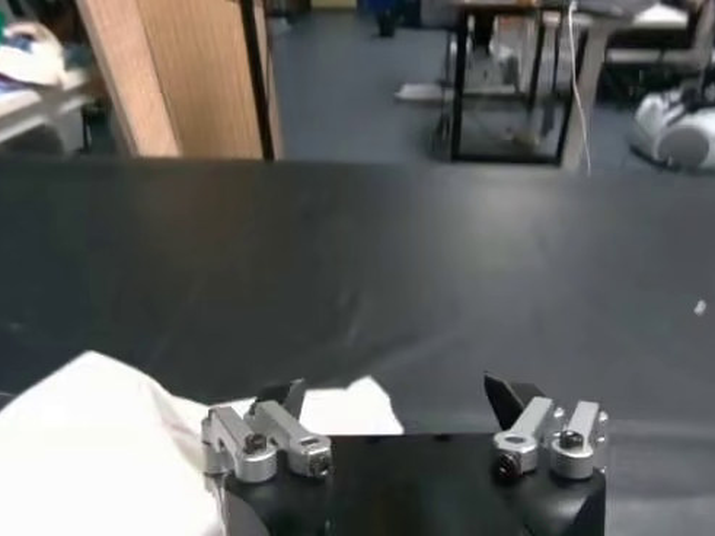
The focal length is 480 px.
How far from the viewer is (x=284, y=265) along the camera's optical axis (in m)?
0.374

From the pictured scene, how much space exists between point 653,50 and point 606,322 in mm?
3719

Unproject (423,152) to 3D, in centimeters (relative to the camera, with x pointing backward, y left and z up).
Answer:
(-257.7, -35.4, 62.0)

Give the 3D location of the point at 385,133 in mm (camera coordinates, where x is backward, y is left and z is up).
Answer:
(-2821, -165, 788)

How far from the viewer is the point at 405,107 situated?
320.6 centimetres

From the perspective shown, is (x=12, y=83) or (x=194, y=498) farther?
(x=12, y=83)

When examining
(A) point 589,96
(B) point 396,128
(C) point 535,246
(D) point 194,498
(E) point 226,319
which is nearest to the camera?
(D) point 194,498

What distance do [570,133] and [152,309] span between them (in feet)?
4.785

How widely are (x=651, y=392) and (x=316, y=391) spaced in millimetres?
187

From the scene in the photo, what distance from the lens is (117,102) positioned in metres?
1.001

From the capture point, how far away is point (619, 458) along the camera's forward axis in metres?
0.229

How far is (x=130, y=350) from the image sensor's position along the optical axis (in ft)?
1.012

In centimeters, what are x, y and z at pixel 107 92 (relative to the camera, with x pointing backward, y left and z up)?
(-100.9, 51.7, 36.2)

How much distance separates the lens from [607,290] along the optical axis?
1.078ft

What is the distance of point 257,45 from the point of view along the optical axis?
4.262 ft

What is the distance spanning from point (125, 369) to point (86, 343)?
0.224ft

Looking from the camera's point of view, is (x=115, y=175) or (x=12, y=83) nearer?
(x=115, y=175)

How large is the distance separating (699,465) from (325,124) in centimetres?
295.5

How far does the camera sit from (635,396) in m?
0.256

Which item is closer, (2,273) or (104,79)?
(2,273)

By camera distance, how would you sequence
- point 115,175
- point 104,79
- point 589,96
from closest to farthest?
point 115,175 < point 104,79 < point 589,96

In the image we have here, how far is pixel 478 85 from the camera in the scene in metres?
3.270

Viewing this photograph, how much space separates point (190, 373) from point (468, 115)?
2969 millimetres
